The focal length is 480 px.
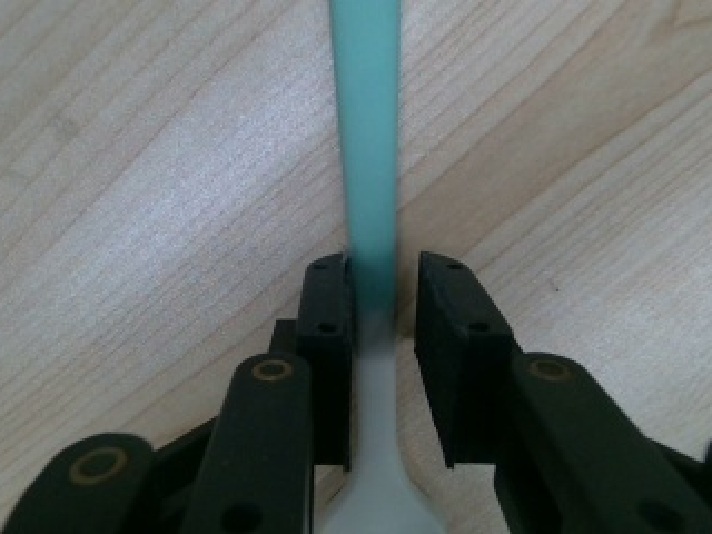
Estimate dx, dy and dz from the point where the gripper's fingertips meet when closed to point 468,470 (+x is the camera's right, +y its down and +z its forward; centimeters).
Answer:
(2.3, 4.3, 0.6)

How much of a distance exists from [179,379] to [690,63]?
135 mm

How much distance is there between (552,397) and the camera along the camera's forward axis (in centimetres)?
6.6

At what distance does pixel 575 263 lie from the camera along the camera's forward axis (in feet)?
0.370

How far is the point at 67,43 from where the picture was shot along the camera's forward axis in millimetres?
101

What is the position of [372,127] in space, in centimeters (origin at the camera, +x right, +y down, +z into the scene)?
(0.3, -2.6, 9.0)

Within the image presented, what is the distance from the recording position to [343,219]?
10.4 cm

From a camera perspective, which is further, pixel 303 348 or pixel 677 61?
pixel 677 61

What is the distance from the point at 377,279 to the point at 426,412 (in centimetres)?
3.1

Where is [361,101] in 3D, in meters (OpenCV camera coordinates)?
(0.001, -0.031, 0.091)

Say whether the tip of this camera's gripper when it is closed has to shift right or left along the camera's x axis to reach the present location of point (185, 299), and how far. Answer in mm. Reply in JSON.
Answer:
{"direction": "left", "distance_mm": 44}

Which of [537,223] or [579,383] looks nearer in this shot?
[579,383]

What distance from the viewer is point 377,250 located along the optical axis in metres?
0.093

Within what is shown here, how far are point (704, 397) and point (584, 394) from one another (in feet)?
0.247

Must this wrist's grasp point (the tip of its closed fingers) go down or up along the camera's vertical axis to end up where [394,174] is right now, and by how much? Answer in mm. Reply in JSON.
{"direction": "up", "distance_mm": 26}

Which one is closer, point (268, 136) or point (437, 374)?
point (437, 374)

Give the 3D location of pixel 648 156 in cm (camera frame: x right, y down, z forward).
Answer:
(6.5, -2.5, 11.0)

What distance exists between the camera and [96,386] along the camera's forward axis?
0.369ft

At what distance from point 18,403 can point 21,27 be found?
86 mm

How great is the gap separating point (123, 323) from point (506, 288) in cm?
9.0

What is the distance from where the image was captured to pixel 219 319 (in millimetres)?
111

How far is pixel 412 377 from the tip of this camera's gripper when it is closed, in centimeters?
2.2

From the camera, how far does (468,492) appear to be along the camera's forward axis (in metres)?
0.121

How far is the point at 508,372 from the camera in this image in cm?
7.2

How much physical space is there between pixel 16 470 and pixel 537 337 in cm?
13.1
